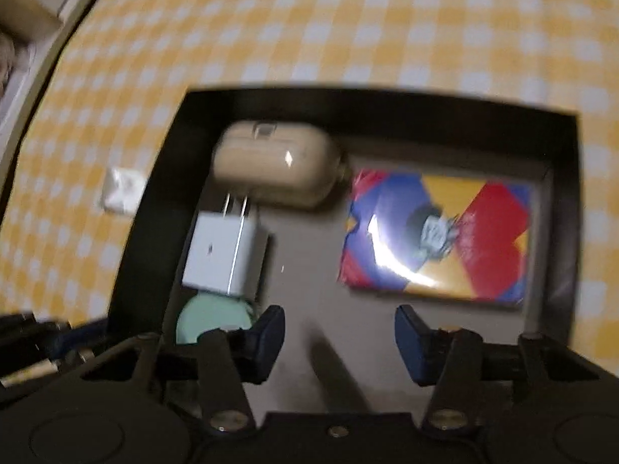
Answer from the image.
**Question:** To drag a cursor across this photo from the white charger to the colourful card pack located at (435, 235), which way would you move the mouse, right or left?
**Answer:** right

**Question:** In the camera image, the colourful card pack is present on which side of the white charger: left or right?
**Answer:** right

